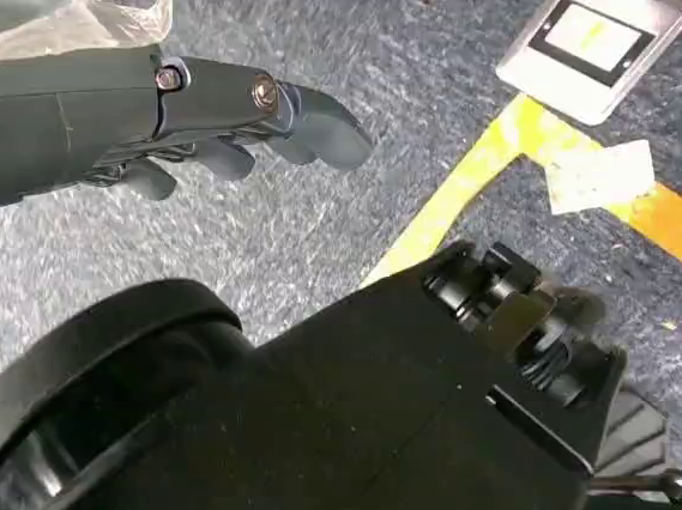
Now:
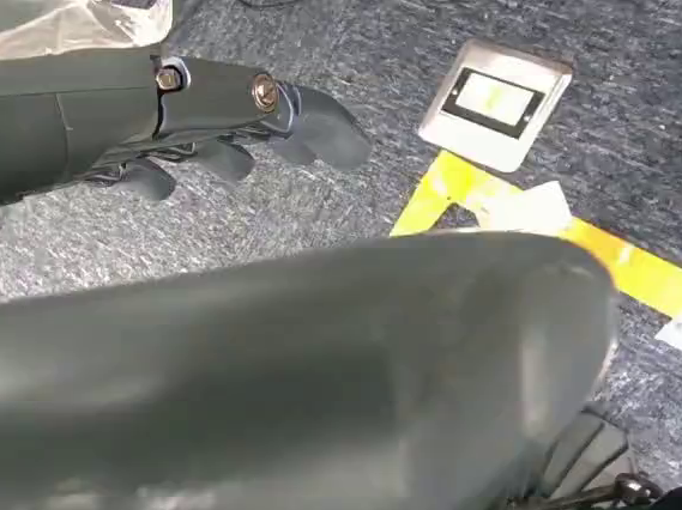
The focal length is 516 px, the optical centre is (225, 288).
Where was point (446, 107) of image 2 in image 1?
[533, 42]
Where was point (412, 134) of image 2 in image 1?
[489, 71]
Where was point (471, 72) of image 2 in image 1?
[571, 3]
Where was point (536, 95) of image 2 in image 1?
[644, 36]
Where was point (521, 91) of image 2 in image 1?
[627, 31]
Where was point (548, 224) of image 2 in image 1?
[628, 190]
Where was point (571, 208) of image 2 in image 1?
[656, 173]
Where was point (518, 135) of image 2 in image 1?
[612, 83]
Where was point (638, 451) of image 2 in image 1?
[674, 437]
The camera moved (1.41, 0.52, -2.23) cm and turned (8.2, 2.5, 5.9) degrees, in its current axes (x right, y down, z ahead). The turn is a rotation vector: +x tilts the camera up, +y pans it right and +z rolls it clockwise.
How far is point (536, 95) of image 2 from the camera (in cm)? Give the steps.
In image 1: (644, 36)
Lens distortion: too large to triangulate
Depth ≈ 54.3 cm
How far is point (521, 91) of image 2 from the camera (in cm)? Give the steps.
In image 1: (627, 31)
Lens distortion: small
With the camera's turn undone = (627, 31) rotated by (-8.2, -2.5, -5.9) degrees = (547, 89)
Shift in x = 547 − 521 = 26 px
Pixels from centre = 547 − 225 = 322 px
Depth = (focal length × move right − pixels from centre × move ahead) ÷ shift = (516 × 1.41 − 322 × (-2.23)) ÷ 26 = (727.56 − (-718.06)) ÷ 26 = 1445.62 ÷ 26 = 55.6 cm
